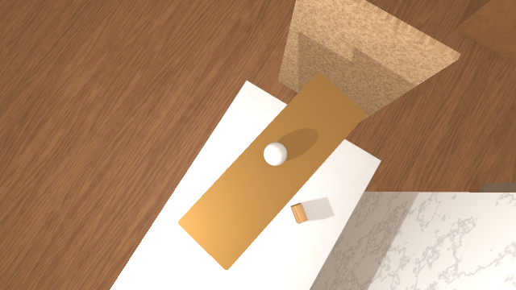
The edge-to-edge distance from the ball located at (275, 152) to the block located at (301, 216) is 131 mm.
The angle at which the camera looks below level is 81 degrees.
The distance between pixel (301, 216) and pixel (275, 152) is 204 mm.
